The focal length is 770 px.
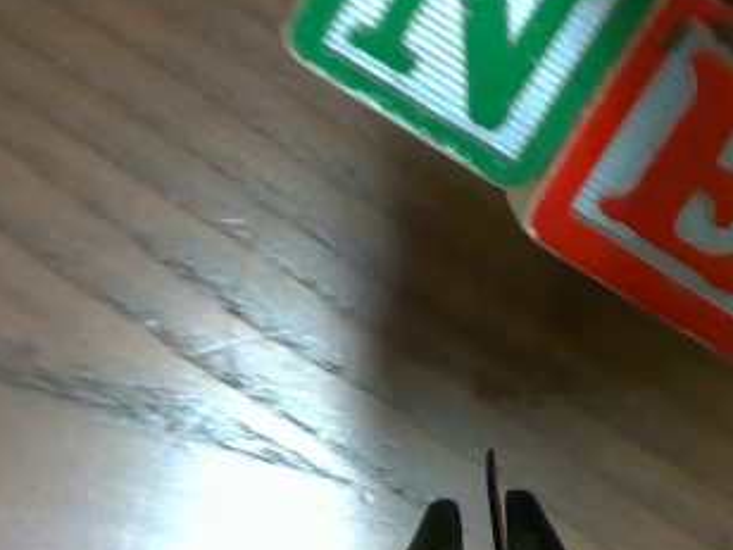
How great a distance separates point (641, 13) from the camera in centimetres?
7.4

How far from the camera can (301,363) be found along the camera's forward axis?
11.7 cm

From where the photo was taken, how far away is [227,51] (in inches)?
4.29

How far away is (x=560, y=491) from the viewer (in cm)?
11.7

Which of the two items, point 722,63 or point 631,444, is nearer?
point 722,63

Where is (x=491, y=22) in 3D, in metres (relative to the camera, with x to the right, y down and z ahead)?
(0.012, -0.025, 0.076)

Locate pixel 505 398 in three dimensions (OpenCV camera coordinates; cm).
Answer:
(2.1, 1.9, 11.5)

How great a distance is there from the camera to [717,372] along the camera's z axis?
11.0 cm

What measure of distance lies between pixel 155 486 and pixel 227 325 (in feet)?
0.095

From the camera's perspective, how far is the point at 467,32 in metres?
0.076

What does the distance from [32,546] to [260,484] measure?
0.126ft

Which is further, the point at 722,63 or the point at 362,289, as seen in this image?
the point at 362,289

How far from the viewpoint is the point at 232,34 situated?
0.356 feet

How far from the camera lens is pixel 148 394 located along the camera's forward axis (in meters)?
0.121

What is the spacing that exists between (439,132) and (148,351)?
6.2 cm

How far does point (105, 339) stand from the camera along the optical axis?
0.393 ft

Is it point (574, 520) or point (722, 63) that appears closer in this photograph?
point (722, 63)

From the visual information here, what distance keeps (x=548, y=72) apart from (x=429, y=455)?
0.211 ft

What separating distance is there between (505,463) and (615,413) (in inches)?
0.72

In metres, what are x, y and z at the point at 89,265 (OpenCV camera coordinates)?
(-0.040, -0.001, 0.118)
